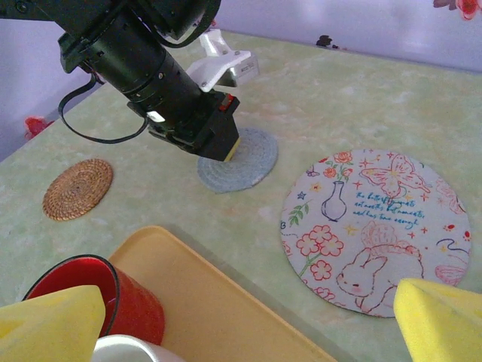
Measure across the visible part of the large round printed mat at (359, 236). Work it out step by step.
True span: about 17.6 cm
Edge pixels: (294, 270), (452, 189)
Apparent span = sqrt((452 - 294)^2 + (270 - 189)^2) = 178 px
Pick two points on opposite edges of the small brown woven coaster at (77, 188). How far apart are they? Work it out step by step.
True span: about 11.0 cm
Edge pixels: (46, 214), (110, 164)
Apparent span = sqrt((110 - 46)^2 + (214 - 164)^2) = 81 px
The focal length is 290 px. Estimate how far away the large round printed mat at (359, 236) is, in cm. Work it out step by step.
Depth = focal length * true span / apparent span = 290 * 17.6 / 178 = 28.7 cm
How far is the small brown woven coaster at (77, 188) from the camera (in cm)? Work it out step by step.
Depth = focal length * true span / apparent span = 290 * 11.0 / 81 = 39.4 cm
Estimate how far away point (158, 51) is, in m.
0.246
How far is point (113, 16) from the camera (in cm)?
21.1
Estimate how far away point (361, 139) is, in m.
0.355
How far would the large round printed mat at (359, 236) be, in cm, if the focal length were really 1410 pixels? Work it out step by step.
Depth = focal length * true span / apparent span = 1410 * 17.6 / 178 = 139.4 cm
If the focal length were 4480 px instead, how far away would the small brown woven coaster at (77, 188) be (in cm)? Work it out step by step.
Depth = focal length * true span / apparent span = 4480 * 11.0 / 81 = 608.4 cm
